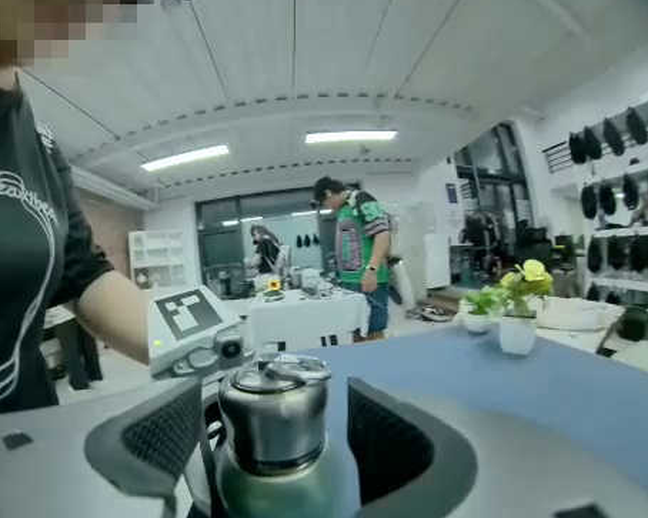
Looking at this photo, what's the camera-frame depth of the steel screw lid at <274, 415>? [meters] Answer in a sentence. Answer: That's 0.08 metres.
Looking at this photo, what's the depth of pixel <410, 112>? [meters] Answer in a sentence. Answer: That's 2.45 metres.
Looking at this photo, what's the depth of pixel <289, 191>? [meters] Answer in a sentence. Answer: That's 4.32 metres.
